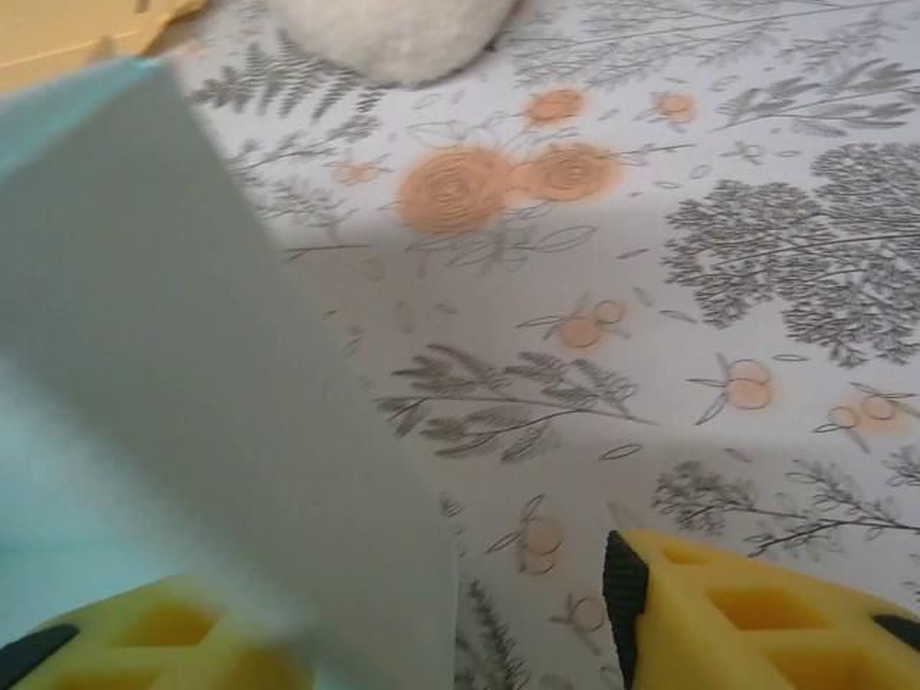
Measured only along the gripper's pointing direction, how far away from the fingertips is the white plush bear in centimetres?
16.8
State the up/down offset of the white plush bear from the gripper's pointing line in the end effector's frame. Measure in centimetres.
8.6 up
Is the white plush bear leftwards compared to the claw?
yes
